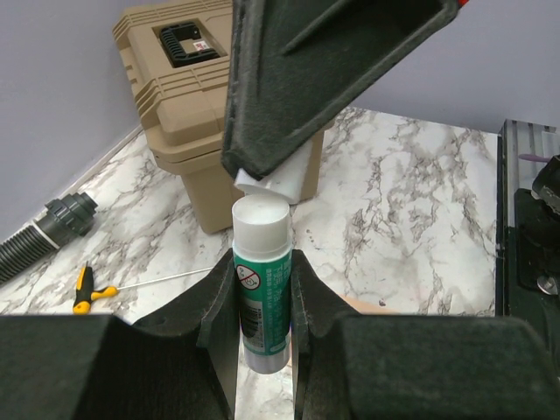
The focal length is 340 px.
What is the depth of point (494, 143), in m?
0.675
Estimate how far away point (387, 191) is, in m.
0.597
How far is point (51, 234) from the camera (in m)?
0.506
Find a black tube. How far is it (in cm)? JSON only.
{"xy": [66, 220], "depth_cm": 50.9}
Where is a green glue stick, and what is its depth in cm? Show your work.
Pixel: (261, 216)
Edge pixels: (240, 284), (289, 283)
Span in the image = sqrt((289 - 240)^2 + (284 - 283)^2) = 49 px
Physical span: about 1.5 cm
Distance from the camera = focal length * physical span / span in the image = 340 * 1.5 / 49 = 10.4 cm
